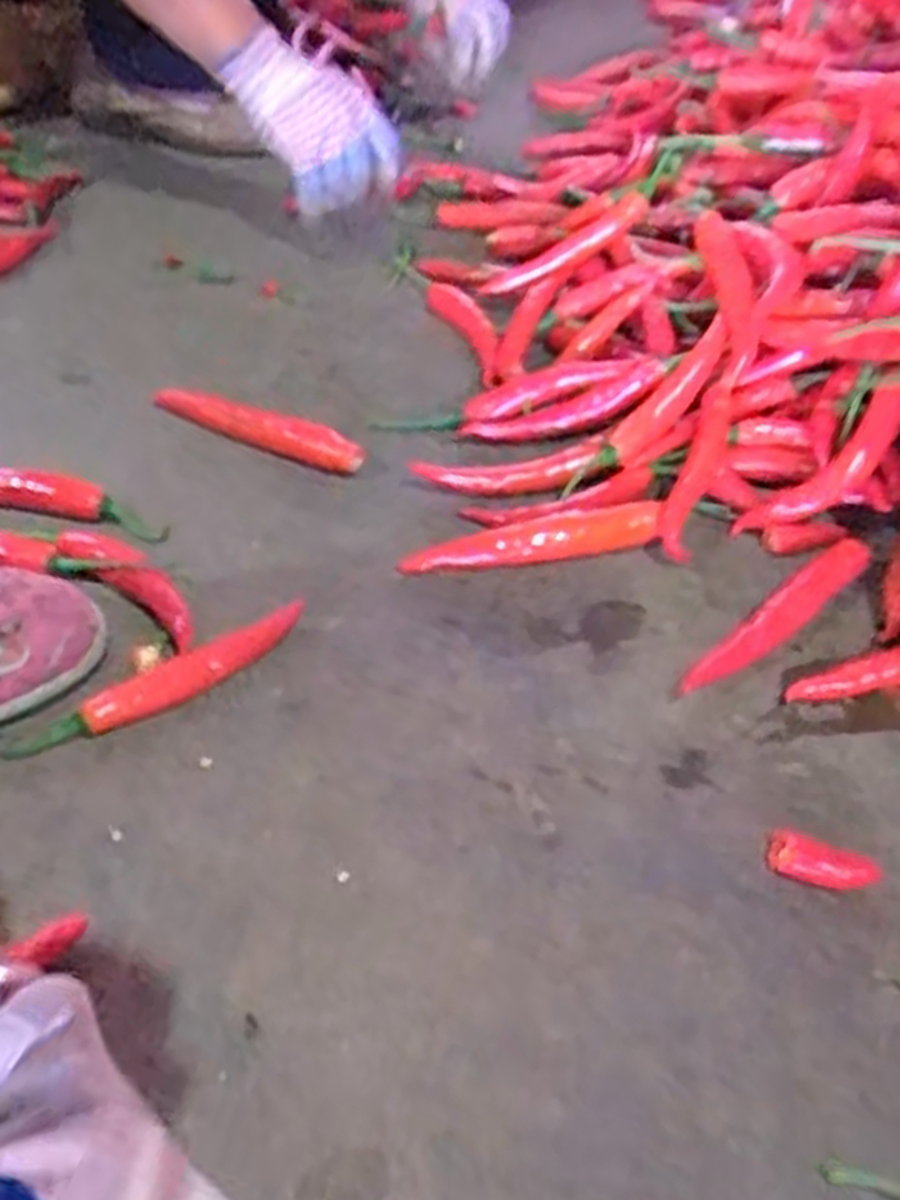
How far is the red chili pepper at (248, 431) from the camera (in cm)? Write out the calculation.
Edges: (158, 390), (363, 461)
True size ≈ 12.9 cm
Apparent size = √((363 − 158)² + (461 − 390)²) = 217 px
Focal length ≈ 1090 px
Distance from the camera = focal length × true size / apparent size = 1090 × 12.9 / 217 = 64.8 cm
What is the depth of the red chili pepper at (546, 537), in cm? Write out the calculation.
Edges: (400, 560), (658, 522)
True size ≈ 13.7 cm
Apparent size = √((658 − 400)² + (560 − 522)²) = 261 px
Distance from the camera = focal length × true size / apparent size = 1090 × 13.7 / 261 = 57.2 cm
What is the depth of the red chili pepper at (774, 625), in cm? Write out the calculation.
Edges: (684, 694), (855, 538)
True size ≈ 11.4 cm
Apparent size = √((855 − 684)² + (694 − 538)²) = 231 px
Distance from the camera = focal length × true size / apparent size = 1090 × 11.4 / 231 = 53.8 cm
